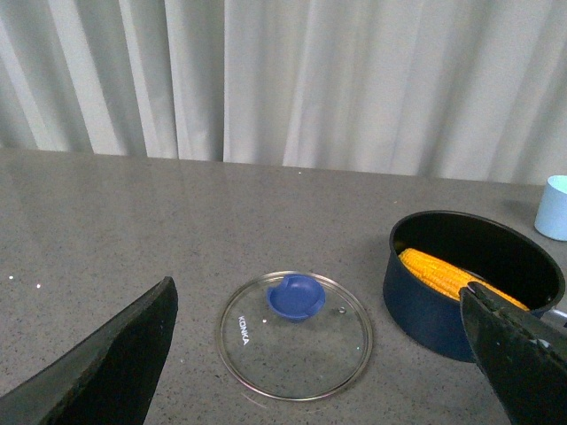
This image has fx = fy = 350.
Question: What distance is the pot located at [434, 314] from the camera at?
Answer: Roughly 34 cm from the viewpoint.

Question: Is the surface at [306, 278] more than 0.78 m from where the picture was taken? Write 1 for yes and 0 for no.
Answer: 0

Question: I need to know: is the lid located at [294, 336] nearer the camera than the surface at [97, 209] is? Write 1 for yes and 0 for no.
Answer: 1

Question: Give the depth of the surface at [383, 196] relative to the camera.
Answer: I'd say 65 cm.

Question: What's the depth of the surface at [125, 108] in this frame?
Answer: Looks like 74 cm.

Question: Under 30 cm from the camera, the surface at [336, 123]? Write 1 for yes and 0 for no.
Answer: 0

